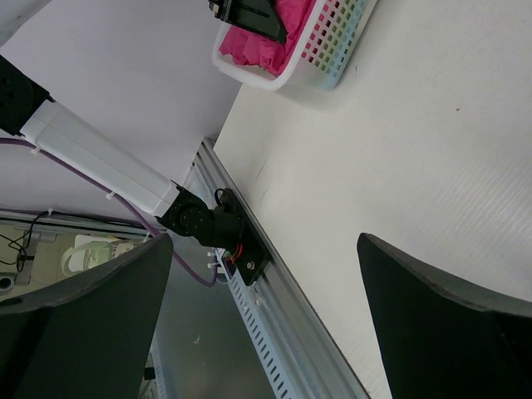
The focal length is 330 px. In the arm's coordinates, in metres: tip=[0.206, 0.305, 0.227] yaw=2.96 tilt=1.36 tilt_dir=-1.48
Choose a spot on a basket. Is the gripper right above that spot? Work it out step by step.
Basket: at (333, 28)
Where the gripper would land: (467, 276)
Offset right in the picture ≈ -0.060 m
Offset up in the picture ≈ 0.284 m
Picture right, in the arm's axes = (cos(yaw), sin(yaw)) = (cos(2.96), sin(2.96)) = (-0.984, 0.181)
Picture up, in the arm's axes = (-sin(yaw), cos(yaw)) = (-0.181, -0.984)
Move = offset right × picture right + offset up × picture up = -0.060 × (-0.984, 0.181) + 0.284 × (-0.181, -0.984) = (0.008, -0.290) m
Goal = tip + move = (0.206, 0.305) + (0.008, -0.290) = (0.214, 0.015) m
Distance to move = √(0.008² + (-0.290)²) = 0.290 m
Lined up (within 0.02 m)? 0.290 ≥ 0.02, so no
